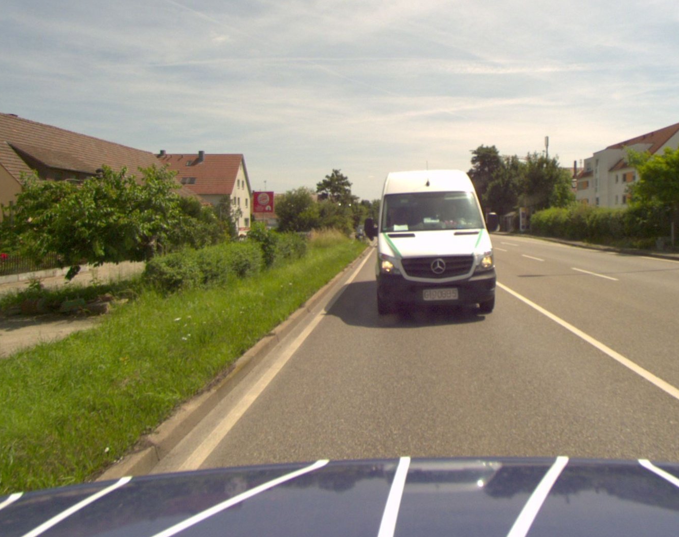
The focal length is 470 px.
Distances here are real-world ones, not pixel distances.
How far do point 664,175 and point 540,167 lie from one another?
3605 cm

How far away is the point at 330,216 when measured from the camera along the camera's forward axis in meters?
41.1

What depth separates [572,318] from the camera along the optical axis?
730 cm

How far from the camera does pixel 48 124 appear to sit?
135ft

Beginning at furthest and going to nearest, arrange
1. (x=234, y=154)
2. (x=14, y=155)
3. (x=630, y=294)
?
1. (x=234, y=154)
2. (x=14, y=155)
3. (x=630, y=294)

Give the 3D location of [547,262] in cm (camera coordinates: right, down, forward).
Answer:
(795, -22, 1663)

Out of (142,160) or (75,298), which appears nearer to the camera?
(75,298)

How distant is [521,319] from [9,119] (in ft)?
137

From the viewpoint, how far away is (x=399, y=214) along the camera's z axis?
827 cm

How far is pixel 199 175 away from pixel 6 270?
48.5 meters

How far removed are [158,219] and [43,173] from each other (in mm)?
26113

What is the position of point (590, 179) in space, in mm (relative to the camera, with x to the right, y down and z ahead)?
(39045, -13645, 66166)

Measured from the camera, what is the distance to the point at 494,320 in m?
7.46

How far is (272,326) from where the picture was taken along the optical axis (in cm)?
700

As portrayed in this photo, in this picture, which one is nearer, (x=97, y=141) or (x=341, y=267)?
(x=341, y=267)

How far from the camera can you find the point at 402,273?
275 inches

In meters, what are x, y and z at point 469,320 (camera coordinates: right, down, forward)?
(2.24, 0.86, 7.68)

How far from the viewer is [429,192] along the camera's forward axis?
8.50 metres

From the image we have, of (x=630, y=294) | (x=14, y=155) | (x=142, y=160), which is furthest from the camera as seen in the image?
(x=142, y=160)

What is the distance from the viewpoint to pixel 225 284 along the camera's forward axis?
13.9m

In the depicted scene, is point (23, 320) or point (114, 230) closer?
point (114, 230)

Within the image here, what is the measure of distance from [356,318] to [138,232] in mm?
6520

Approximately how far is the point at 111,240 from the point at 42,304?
2.66m
